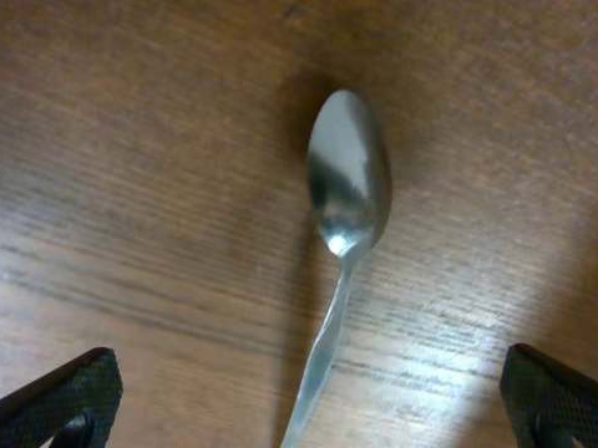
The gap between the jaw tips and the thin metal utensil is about 0.052 m.
